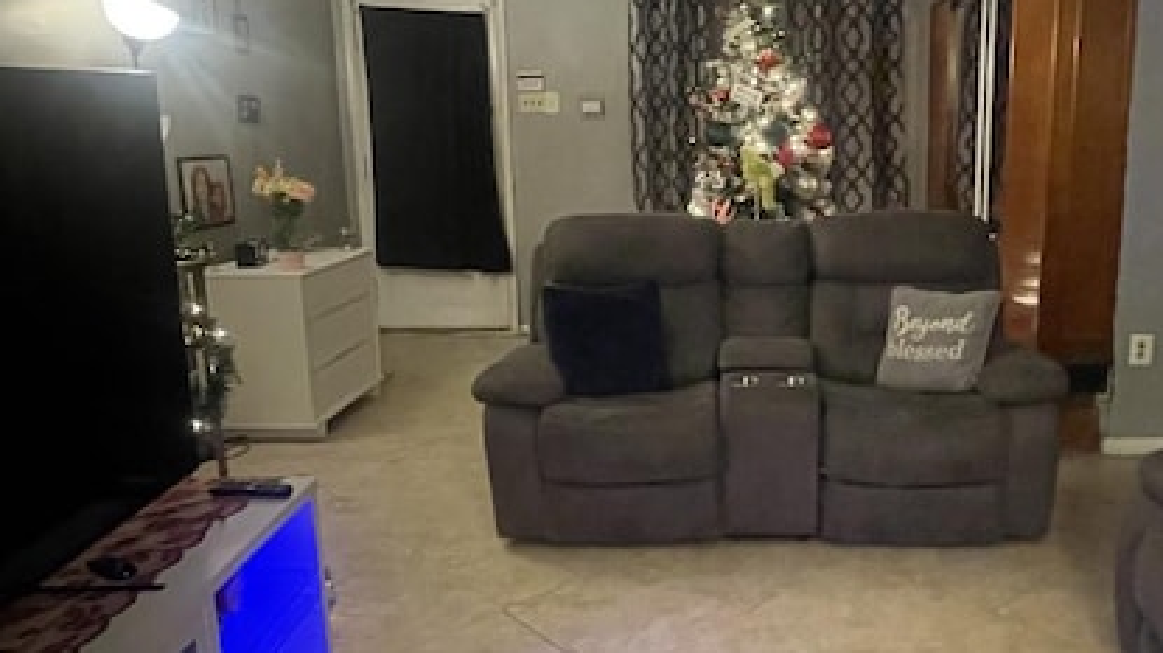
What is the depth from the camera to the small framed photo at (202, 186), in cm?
379.5
